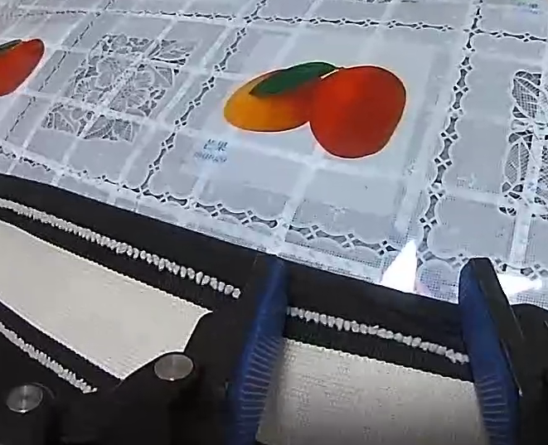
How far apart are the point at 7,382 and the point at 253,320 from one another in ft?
0.326

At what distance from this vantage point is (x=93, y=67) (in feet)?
0.935

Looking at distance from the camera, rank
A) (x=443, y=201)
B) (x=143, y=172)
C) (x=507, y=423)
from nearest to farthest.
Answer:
(x=507, y=423) < (x=443, y=201) < (x=143, y=172)

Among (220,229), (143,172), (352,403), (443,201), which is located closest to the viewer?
(352,403)

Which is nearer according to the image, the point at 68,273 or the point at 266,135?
the point at 68,273

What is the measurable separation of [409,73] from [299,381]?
15.6 cm

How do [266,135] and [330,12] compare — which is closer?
[266,135]

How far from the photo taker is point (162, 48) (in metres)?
0.277

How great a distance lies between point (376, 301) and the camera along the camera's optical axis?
123mm

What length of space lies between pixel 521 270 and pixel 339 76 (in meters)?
0.122

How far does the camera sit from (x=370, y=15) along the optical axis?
0.247m

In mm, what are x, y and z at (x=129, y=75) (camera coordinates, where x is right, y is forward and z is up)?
(-83, 271, 78)

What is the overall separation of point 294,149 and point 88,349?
11.7cm

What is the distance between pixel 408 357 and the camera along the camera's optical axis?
114 millimetres

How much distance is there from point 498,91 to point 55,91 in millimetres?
246

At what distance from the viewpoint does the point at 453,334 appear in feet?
0.371

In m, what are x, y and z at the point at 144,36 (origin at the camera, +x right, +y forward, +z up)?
(-0.082, 0.289, 0.109)

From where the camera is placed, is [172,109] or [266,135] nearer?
[266,135]

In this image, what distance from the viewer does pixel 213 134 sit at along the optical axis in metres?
0.229

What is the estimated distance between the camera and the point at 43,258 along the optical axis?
0.550 ft

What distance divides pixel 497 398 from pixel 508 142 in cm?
13.3

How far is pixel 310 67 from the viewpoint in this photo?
236 millimetres

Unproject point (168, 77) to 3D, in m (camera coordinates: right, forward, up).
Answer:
(-0.058, 0.261, 0.075)
